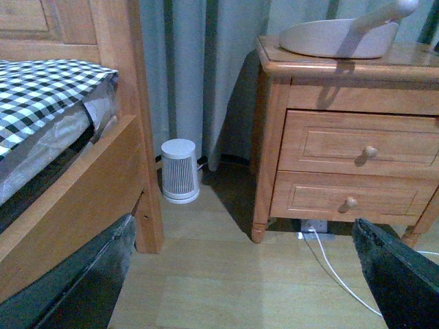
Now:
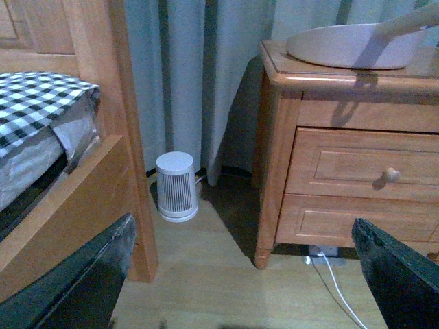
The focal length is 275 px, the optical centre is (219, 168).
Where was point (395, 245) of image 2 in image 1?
on the gripper
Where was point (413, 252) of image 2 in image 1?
on the gripper
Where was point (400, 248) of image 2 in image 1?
on the gripper
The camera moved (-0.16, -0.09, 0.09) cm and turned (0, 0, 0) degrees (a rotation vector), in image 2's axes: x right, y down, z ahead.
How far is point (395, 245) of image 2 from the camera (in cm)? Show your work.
Match in image 1: it moves with the camera, so can't triangulate
Estimated depth ≈ 8.2 cm
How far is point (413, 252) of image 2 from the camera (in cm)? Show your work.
Match in image 1: it moves with the camera, so can't triangulate
Estimated depth ≈ 8.0 cm
